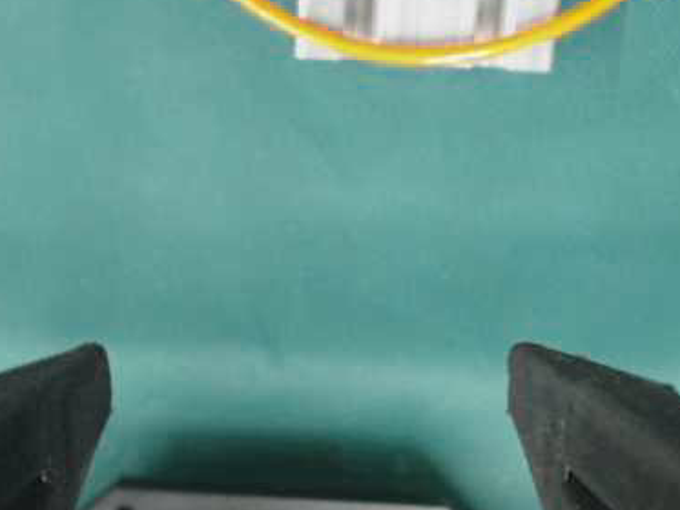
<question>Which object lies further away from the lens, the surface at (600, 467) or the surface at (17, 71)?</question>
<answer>The farther one is the surface at (17, 71).</answer>
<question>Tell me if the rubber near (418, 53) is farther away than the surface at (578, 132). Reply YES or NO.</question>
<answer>NO</answer>
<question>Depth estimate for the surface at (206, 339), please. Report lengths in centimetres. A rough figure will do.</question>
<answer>Around 37 centimeters.</answer>
